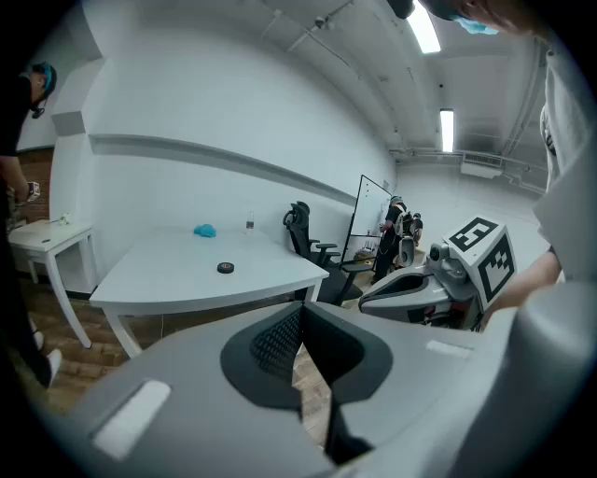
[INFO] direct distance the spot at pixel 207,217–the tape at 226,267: 95 centimetres
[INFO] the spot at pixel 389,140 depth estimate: 261 centimetres
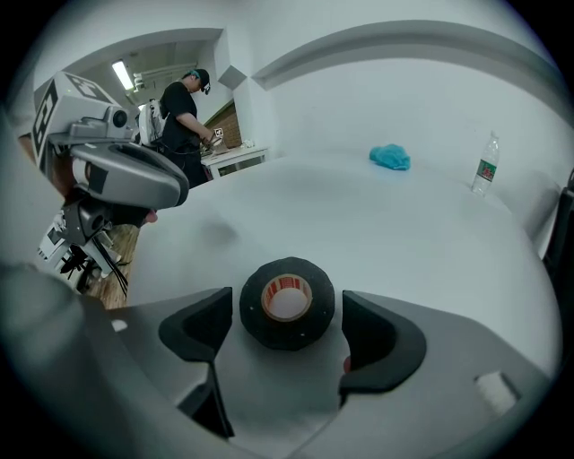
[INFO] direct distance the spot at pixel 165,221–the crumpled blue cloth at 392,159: 69 centimetres
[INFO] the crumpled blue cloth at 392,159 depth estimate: 37 centimetres
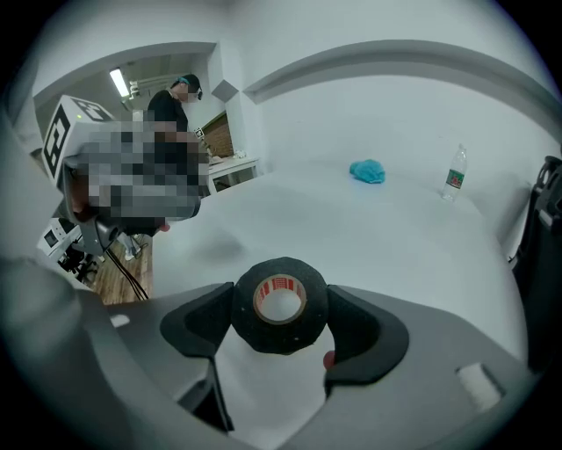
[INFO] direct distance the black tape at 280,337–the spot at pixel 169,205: 13 centimetres
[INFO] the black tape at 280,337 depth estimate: 7 centimetres
